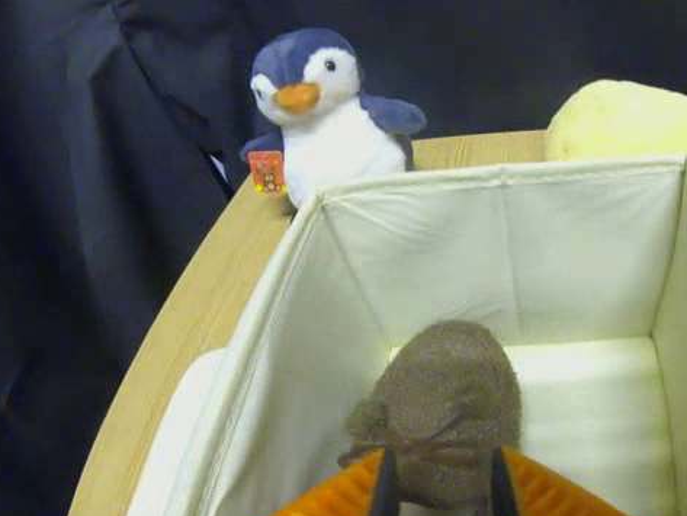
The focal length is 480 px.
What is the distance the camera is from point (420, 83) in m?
0.61

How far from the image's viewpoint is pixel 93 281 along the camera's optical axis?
0.77 meters

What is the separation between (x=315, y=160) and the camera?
1.406 feet

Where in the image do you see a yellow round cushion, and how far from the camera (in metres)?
[638, 122], 0.280 metres

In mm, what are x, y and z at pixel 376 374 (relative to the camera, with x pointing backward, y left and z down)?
(-289, -19, 83)

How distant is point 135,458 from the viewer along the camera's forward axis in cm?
35.1

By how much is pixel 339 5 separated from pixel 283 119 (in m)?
0.29

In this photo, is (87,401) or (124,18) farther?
(87,401)

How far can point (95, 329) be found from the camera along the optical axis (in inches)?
30.82

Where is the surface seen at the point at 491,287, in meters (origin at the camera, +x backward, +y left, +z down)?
(-0.264, -0.085, 0.019)

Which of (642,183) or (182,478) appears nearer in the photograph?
(182,478)

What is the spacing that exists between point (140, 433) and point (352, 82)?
39.8 cm

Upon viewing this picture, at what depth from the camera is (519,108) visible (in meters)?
0.58

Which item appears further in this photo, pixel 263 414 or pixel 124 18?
pixel 124 18

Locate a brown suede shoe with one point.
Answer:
[440, 403]

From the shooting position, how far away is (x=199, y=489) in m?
0.12

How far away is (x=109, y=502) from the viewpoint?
0.32 m

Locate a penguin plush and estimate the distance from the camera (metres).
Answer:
[326, 117], 0.406 metres

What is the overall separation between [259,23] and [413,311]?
1.902 feet

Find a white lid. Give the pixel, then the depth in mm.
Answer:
(166, 454), 338 mm

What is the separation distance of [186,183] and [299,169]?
0.48 metres
